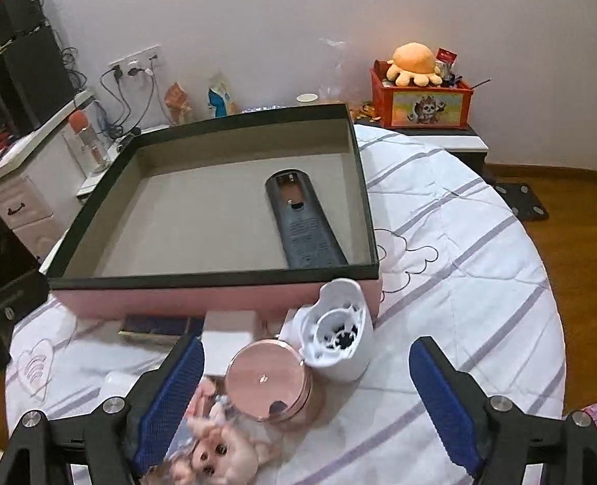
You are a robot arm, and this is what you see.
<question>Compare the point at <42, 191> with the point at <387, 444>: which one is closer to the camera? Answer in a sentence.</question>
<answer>In the comparison between the point at <42, 191> and the point at <387, 444>, the closer to the camera is the point at <387, 444>.</answer>
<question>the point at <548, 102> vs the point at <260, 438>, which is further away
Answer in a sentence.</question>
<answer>In terms of distance to the camera, between the point at <548, 102> and the point at <260, 438> the larger belongs to the point at <548, 102>.</answer>
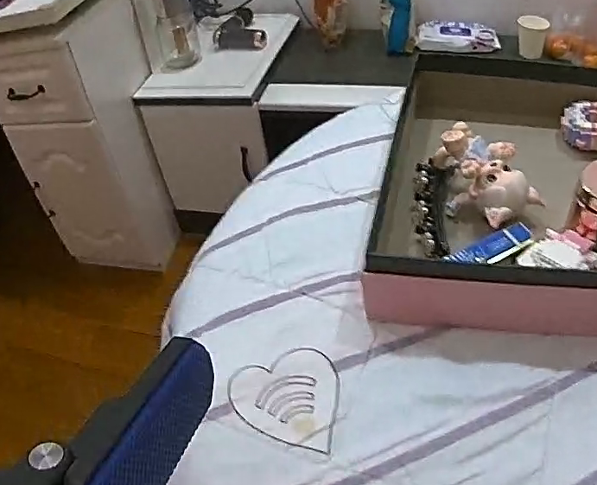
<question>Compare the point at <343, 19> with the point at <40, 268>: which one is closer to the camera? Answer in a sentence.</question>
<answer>In the comparison between the point at <343, 19> and the point at <40, 268>, the closer to the camera is the point at <343, 19>.</answer>
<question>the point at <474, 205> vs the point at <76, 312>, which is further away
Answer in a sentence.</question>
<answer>In terms of distance to the camera, between the point at <474, 205> and the point at <76, 312> the larger belongs to the point at <76, 312>.</answer>
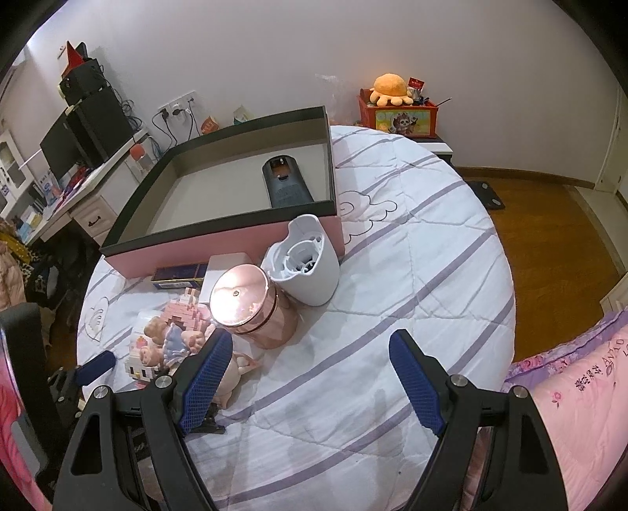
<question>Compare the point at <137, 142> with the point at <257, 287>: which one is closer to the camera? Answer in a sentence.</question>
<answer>In the comparison between the point at <137, 142> and the point at <257, 287>, the closer to the camera is the point at <257, 287>.</answer>
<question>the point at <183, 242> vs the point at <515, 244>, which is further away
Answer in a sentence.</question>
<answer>In terms of distance to the camera, between the point at <183, 242> and the point at <515, 244> the larger belongs to the point at <515, 244>.</answer>
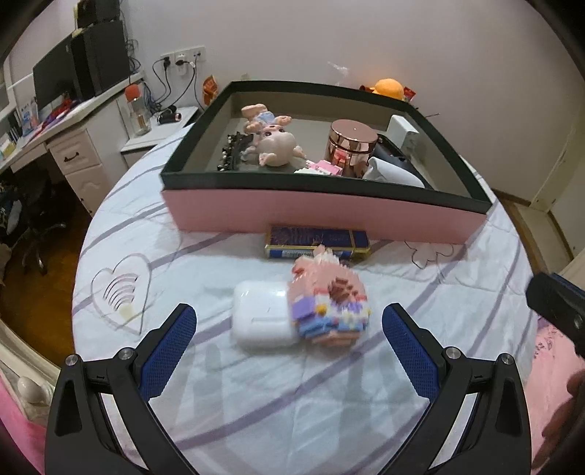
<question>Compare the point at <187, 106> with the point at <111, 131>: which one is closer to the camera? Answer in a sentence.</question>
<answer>In the comparison between the point at <187, 106> and the point at <111, 131>, the closer to the camera is the point at <111, 131>.</answer>
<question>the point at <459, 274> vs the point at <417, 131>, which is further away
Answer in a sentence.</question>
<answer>In terms of distance to the camera, between the point at <459, 274> and the point at <417, 131> the larger belongs to the point at <417, 131>.</answer>
